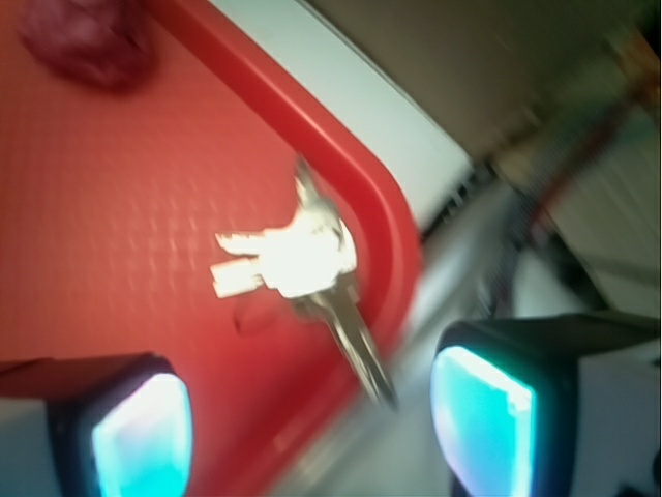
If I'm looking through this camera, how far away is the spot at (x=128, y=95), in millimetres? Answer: 142
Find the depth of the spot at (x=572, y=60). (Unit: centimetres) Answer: 10.0
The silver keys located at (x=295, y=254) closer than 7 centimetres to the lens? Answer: nope
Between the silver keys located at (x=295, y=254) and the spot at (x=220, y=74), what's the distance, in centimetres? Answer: 8.5
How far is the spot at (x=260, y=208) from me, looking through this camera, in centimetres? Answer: 14.5
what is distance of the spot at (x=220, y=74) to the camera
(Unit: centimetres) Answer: 14.5
